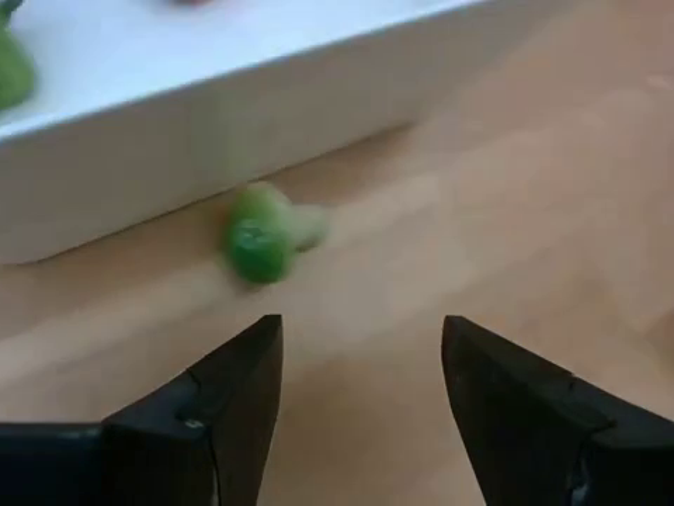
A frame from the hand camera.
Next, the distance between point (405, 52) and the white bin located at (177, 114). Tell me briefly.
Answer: Roughly 5.2 cm in a straight line.
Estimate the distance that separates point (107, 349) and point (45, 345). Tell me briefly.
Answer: Around 1.7 cm, point to point.
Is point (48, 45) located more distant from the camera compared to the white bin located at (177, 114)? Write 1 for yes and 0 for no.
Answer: 1
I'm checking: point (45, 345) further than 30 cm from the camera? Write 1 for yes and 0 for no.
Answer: 0
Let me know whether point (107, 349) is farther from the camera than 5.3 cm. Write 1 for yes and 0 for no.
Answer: 1
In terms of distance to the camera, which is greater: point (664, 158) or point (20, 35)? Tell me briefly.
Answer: That would be point (664, 158).
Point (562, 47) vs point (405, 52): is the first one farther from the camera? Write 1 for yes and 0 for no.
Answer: 1
